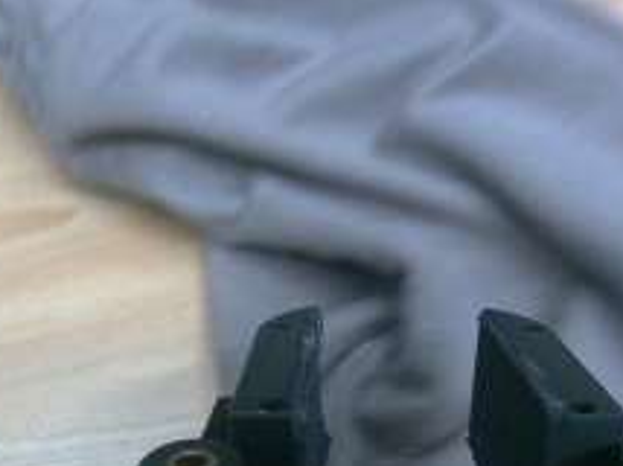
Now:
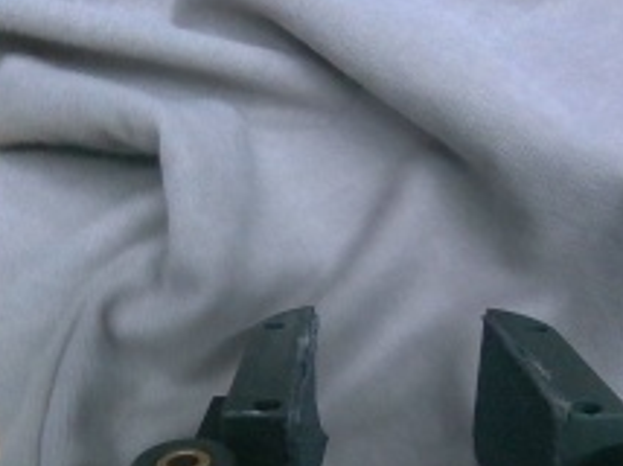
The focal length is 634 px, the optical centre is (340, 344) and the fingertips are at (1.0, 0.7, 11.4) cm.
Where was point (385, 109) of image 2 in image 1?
[546, 239]
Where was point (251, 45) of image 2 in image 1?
[446, 182]
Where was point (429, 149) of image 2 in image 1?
[584, 278]
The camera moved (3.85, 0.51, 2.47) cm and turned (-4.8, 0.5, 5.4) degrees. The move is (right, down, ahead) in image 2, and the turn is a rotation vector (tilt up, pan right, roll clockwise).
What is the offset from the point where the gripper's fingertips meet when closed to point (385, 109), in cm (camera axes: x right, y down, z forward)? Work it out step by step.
Match in image 1: (546, 239)
Lens distortion: small
Corrected for the turn = (546, 239) rotated by (4.8, -0.5, -5.4) degrees = (530, 165)
Disparity in x = 530 − 385 = 145 px
Pixels from centre = 530 − 340 = 190 px
Depth = (focal length × move right − pixels from centre × move ahead) / disparity = (634 × 3.85 − 190 × 2.47) / 145 = (2440.9 − 469.3) / 145 = 1971.6 / 145 = 13.6 cm
Right of the camera = (x − centre x) × depth / focal length = (385 − 340) × 13.6 / 634 = 1.0 cm
Down from the camera = (y − centre y) × depth / focal length = (109 − 344) × 13.6 / 634 = -5.0 cm
Offset = (right, down, depth) − fingertips = (1.0, -5.0, 13.6) − (1.0, 0.7, 11.4) = (0.0, -5.7, 2.2) cm
If I closed now, would that point be between the fingertips? no
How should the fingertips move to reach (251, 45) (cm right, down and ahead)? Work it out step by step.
Match in image 1: (446, 182)
Lens distortion: small
Corrected for the turn = (446, 182) rotated by (4.8, -0.5, -5.4) degrees = (424, 115)
Disparity in x = 424 − 251 = 173 px
Pixels from centre = 424 − 340 = 84 px
Depth = (focal length × move right − pixels from centre × move ahead) / disparity = (634 × 3.85 − 84 × 2.47) / 173 = (2440.9 − 207.48) / 173 = 2233.42 / 173 = 12.9 cm
Right of the camera = (x − centre x) × depth / focal length = (251 − 340) × 12.9 / 634 = -1.8 cm
Down from the camera = (y − centre y) × depth / focal length = (45 − 344) × 12.9 / 634 = -6.1 cm
Offset = (right, down, depth) − fingertips = (-1.8, -6.1, 12.9) − (1.0, 0.7, 11.4) = (-2.8, -6.8, 1.5) cm
If I closed now, would that point be between the fingertips? no
